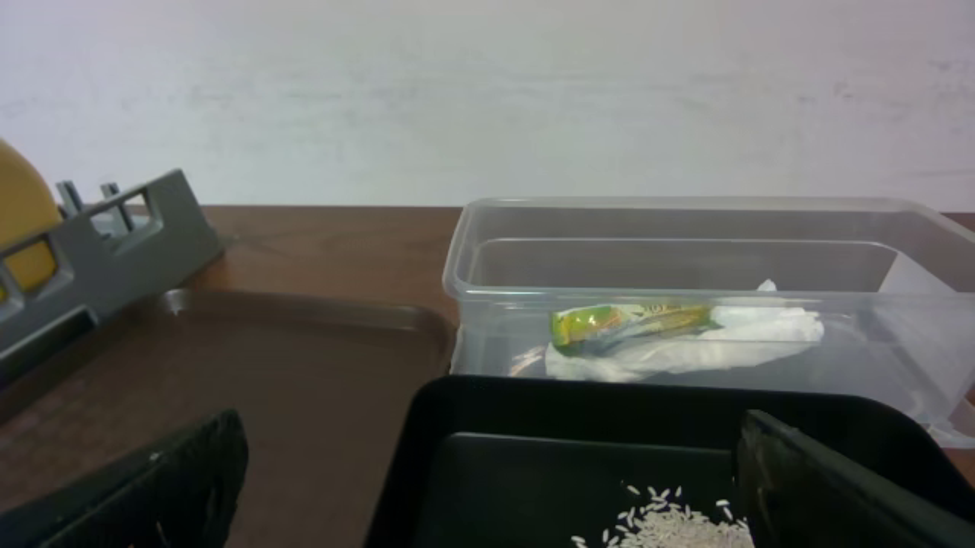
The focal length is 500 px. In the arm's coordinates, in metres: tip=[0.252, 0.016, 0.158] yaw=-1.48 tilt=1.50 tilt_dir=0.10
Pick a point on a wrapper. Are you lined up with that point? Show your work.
Wrapper: pixel (628, 321)
Going straight down, the gripper lands: below the image
Error right in the image ≈ 0.086 m
Error up in the image ≈ 0.210 m
Image right, in the arm's axes = (cos(yaw), sin(yaw)) = (cos(-1.48), sin(-1.48)) = (0.091, -0.996)
Image up, in the arm's axes = (-sin(yaw), cos(yaw)) = (0.996, 0.091)
Move = error right × image right + error up × image up = 0.086 × (0.091, -0.996) + 0.210 × (0.996, 0.091) = (0.217, -0.067) m
Target = tip + move = (0.252, 0.016) + (0.217, -0.067) = (0.469, -0.051) m
Distance to move = √(0.217² + (-0.067)²) = 0.227 m
Lined up (within 0.02 m)? 0.227 ≥ 0.02, so no
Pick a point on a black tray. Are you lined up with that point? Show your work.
Black tray: pixel (456, 442)
Going straight down, the gripper lands: below the image
Error right in the image ≈ -0.030 m
Error up in the image ≈ 0.150 m
Image right, in the arm's axes = (cos(yaw), sin(yaw)) = (cos(-1.48), sin(-1.48)) = (0.091, -0.996)
Image up, in the arm's axes = (-sin(yaw), cos(yaw)) = (0.996, 0.091)
Move = error right × image right + error up × image up = -0.030 × (0.091, -0.996) + 0.150 × (0.996, 0.091) = (0.147, 0.044) m
Target = tip + move = (0.252, 0.016) + (0.147, 0.044) = (0.399, 0.060) m
Distance to move = √(0.147² + 0.044²) = 0.153 m
Lined up (within 0.02 m)? 0.153 ≥ 0.02, so no
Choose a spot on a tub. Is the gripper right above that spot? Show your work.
Tub: pixel (488, 274)
Going straight down, the gripper lands: below the image
Error right in the image ≈ -0.008 m
Error up in the image ≈ 0.278 m
Image right, in the arm's axes = (cos(yaw), sin(yaw)) = (cos(-1.48), sin(-1.48)) = (0.091, -0.996)
Image up, in the arm's axes = (-sin(yaw), cos(yaw)) = (0.996, 0.091)
Move = error right × image right + error up × image up = -0.008 × (0.091, -0.996) + 0.278 × (0.996, 0.091) = (0.276, 0.033) m
Target = tip + move = (0.252, 0.016) + (0.276, 0.033) = (0.528, 0.049) m
Distance to move = √(0.276² + 0.033²) = 0.278 m
Lined up (within 0.02 m)? 0.278 ≥ 0.02, so no
